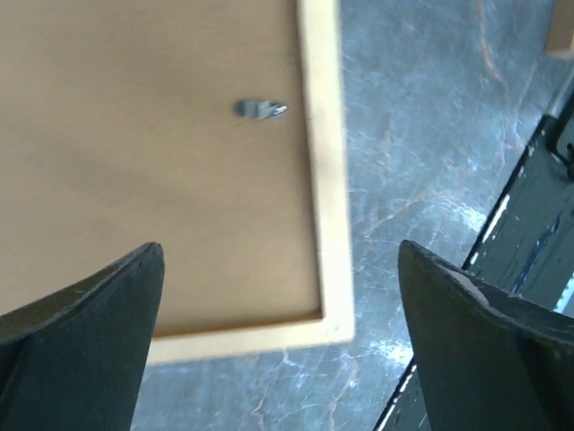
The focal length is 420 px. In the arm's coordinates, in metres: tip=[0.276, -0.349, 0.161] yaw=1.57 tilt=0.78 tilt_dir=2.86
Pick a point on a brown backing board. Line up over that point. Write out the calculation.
Brown backing board: at (13, 220)
Spot straight below the gripper: (224, 197)
Offset right in the image ≈ -0.125 m
Offset up in the image ≈ -0.007 m
Image right, in the arm's axes = (cos(yaw), sin(yaw)) = (cos(1.57), sin(1.57)) = (0.001, 1.000)
Image up, in the arm's axes = (-sin(yaw), cos(yaw)) = (-1.000, 0.001)
Move = offset right * image right + offset up * image up = -0.125 * (0.001, 1.000) + (-0.007) * (-1.000, 0.001) = (0.007, -0.125) m
Goal = tip + move = (0.276, -0.349) + (0.007, -0.125) = (0.283, -0.474) m
Distance to move = sqrt(0.007^2 + (-0.125)^2) = 0.125 m
Lined up to begin with (within 0.02 m)? 0.125 >= 0.02, so no
